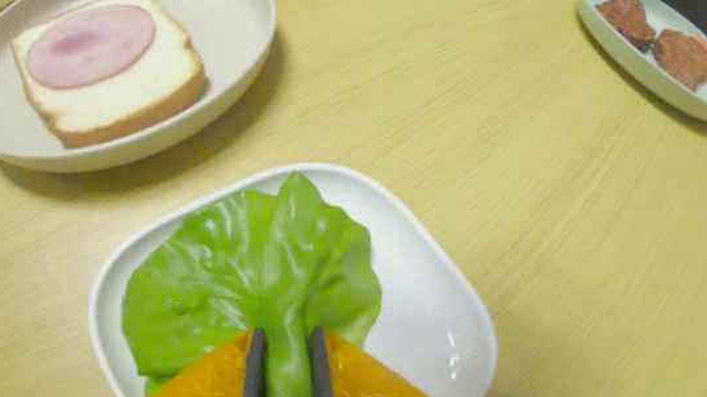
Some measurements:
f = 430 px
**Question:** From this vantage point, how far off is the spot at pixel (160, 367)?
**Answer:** ~13.3 cm.

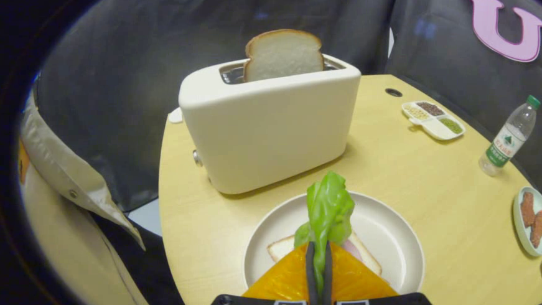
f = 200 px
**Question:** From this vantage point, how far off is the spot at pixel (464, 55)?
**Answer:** ~36.1 cm.

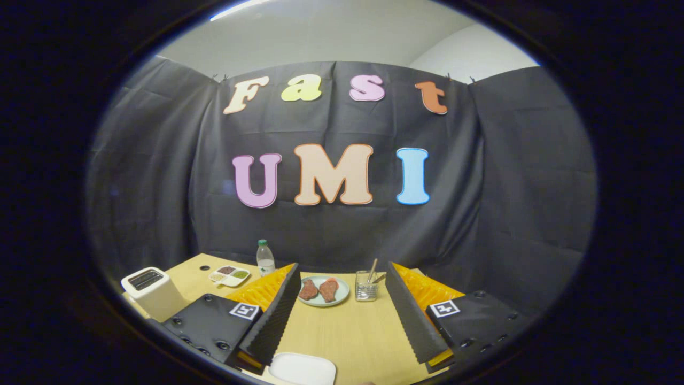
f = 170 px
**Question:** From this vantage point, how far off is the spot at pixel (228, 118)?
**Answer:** ~77.3 cm.

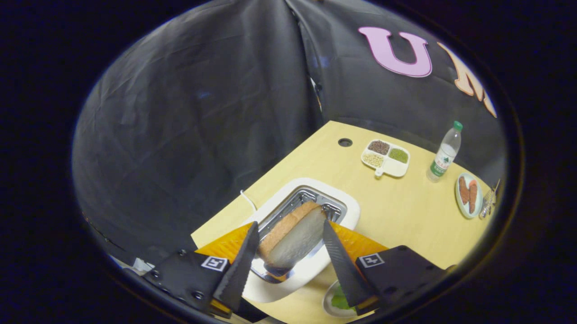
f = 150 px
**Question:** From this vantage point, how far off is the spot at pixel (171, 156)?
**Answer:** ~41.4 cm.

